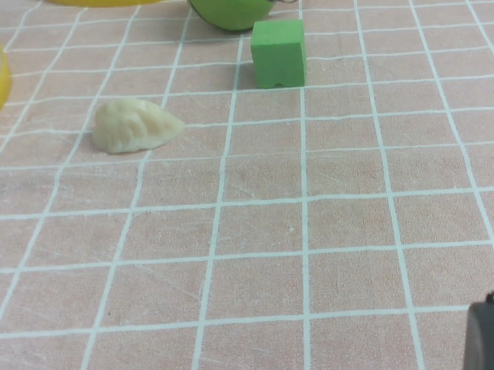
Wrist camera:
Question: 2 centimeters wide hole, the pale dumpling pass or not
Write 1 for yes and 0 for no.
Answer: 0

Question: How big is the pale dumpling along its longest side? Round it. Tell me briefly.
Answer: Best guess, 6 centimeters.

